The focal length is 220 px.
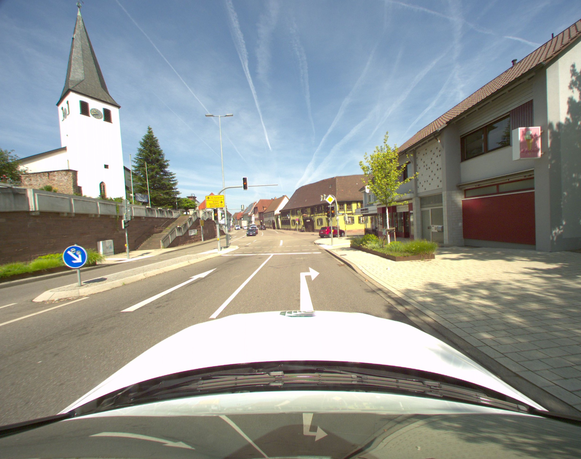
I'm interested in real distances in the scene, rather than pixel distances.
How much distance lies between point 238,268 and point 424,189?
452 inches

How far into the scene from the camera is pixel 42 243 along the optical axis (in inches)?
522

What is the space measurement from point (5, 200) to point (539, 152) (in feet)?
78.5

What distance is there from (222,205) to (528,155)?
1710cm

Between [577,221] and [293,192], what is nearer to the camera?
[577,221]

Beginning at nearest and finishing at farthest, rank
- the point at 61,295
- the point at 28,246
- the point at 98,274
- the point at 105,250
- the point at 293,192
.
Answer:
the point at 61,295, the point at 98,274, the point at 28,246, the point at 105,250, the point at 293,192

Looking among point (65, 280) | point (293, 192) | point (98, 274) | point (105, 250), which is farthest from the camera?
point (293, 192)

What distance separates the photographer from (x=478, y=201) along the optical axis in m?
10.0

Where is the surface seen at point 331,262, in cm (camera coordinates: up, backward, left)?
(-150, -978, -166)

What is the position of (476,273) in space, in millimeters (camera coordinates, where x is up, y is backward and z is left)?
(-1185, -5801, -4868)

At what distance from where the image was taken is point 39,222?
43.3 ft

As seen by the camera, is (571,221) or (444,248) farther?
(444,248)

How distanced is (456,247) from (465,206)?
2.19m

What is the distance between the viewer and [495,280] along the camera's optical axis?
505 centimetres

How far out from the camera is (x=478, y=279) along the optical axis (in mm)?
5192

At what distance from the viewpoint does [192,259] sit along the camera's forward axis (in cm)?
1151

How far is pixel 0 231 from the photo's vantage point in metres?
11.1

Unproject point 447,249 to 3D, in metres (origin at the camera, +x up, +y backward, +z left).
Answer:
(-0.95, -10.02, -7.04)

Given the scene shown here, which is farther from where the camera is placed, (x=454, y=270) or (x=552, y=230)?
(x=552, y=230)

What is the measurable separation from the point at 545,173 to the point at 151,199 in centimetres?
4329

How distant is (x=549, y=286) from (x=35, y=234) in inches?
877

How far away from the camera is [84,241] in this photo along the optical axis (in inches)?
653

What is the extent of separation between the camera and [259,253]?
14.8 metres
